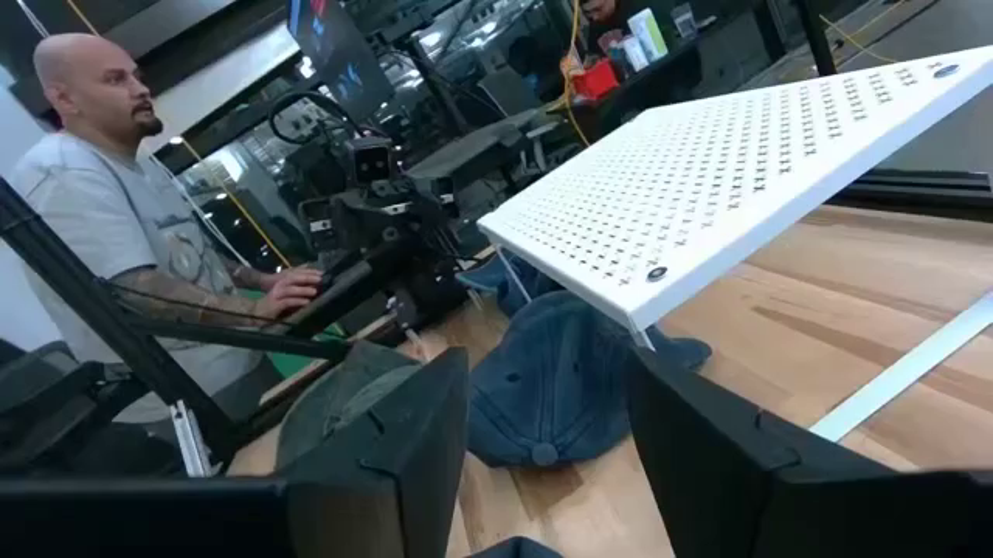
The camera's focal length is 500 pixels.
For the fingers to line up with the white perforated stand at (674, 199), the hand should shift 8.4 cm right.
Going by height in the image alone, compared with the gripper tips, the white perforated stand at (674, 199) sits higher.
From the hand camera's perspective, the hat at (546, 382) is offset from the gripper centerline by 14.7 cm down.
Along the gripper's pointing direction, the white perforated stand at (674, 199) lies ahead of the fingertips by 18.4 cm.
